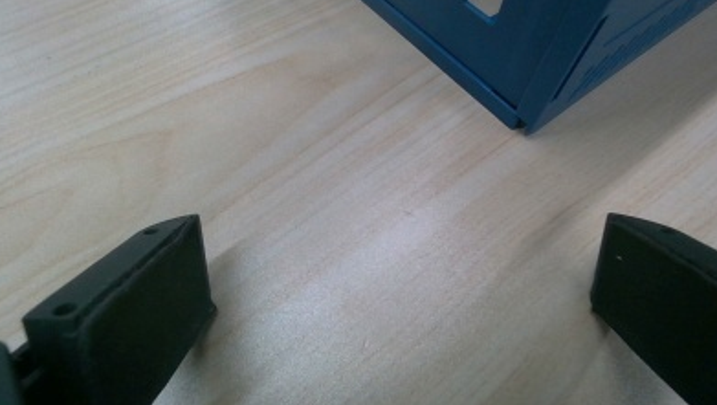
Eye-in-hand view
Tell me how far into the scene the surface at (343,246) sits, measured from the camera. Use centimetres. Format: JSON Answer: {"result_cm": 10.4}
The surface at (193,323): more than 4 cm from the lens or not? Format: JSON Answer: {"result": true}
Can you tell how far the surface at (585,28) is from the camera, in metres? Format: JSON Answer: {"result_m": 0.083}
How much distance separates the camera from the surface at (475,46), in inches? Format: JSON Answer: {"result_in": 4.5}
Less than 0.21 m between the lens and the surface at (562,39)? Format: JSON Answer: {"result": true}
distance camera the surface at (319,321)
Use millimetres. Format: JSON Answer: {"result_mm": 95}
